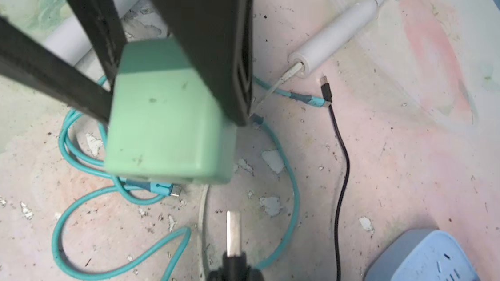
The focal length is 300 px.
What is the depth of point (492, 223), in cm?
32.1
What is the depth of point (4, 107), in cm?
20.3
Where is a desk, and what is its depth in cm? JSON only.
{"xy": [443, 159], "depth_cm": 32.6}
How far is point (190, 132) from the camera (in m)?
0.095
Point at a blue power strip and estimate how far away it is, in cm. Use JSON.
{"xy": [415, 279], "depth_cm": 23.4}
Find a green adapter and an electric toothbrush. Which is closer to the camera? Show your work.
Green adapter: at (166, 122), depth ≈ 9.7 cm
Electric toothbrush: at (342, 29), depth ≈ 30.8 cm
Depths: 9.7 < 30.8
Closer to the camera: green adapter
